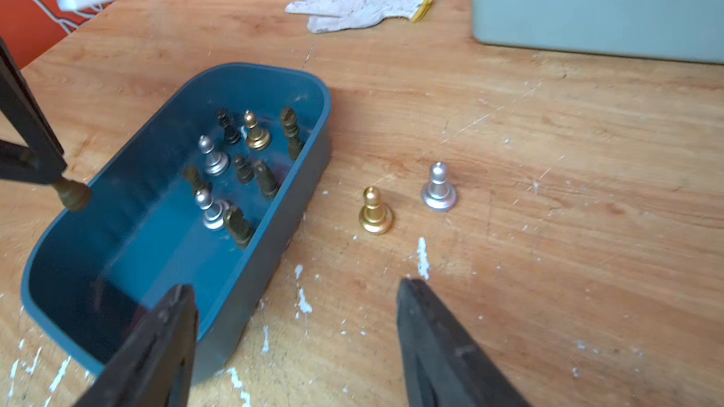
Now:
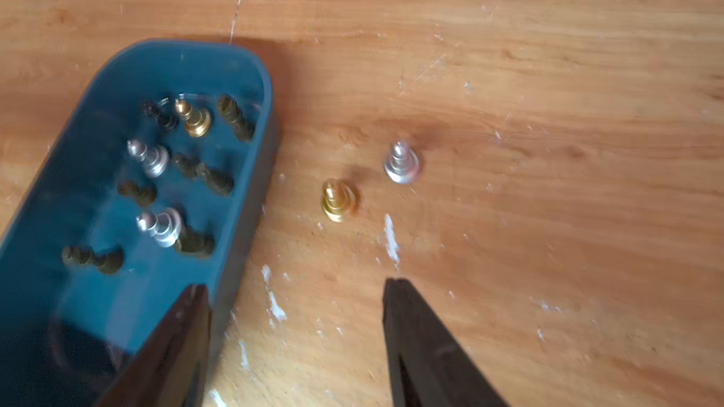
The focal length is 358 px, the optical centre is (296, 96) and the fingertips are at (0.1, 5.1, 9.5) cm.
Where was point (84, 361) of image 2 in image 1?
[117, 314]
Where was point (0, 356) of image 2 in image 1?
[59, 287]
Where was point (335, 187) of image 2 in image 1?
[375, 198]
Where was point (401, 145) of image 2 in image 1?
[441, 170]
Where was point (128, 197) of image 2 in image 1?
[189, 181]
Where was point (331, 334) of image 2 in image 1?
[354, 336]
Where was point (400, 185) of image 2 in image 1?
[436, 214]
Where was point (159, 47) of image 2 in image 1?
[240, 69]
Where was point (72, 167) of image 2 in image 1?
[144, 157]
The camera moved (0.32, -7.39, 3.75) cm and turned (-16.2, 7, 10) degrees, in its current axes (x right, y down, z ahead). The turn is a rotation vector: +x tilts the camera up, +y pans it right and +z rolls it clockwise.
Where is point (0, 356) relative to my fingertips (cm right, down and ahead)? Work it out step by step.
In image 1: (59, 287)
Lens distortion: small
Without the rotation = (59, 287) rotated by (16.2, -7, -10) degrees = (53, 220)
Disparity in y = 220 - 356 = -136 px
Pixels from centre = 220 - 96 = 124 px
Depth = (focal length × move down - pixels from centre × move ahead) / disparity = (358 × (-7.39) - 124 × 3.75) / (-136) = (-2645.62 - 465) / (-136) = -3110.62 / (-136) = 22.9 cm
Right of the camera ≈ -19.0 cm
Down from the camera ≈ 15.6 cm
From the fingertips = (right, down, depth) - fingertips = (-19.0, 15.6, 22.9) - (0.1, 5.1, 9.5) = (-19.1, 10.5, 13.4) cm
Between the fingers? no
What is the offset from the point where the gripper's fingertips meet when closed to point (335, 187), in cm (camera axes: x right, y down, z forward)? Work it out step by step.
In image 1: (375, 198)
Lens distortion: small
Without the rotation = (375, 198) rotated by (16.2, -7, -10) degrees = (335, 83)
Disparity in y = 83 - 187 = -104 px
Pixels from centre = 83 - 96 = -13 px
Depth = (focal length × move down - pixels from centre × move ahead) / disparity = (358 × (-7.39) - (-13) × 3.75) / (-104) = (-2645.62 - (-48.75)) / (-104) = -2596.87 / (-104) = 25.0 cm
Right of the camera ≈ 2.7 cm
Down from the camera ≈ 5.9 cm
From the fingertips = (right, down, depth) - fingertips = (2.7, 5.9, 25.0) - (0.1, 5.1, 9.5) = (2.6, 0.8, 15.5) cm
Between the fingers? no
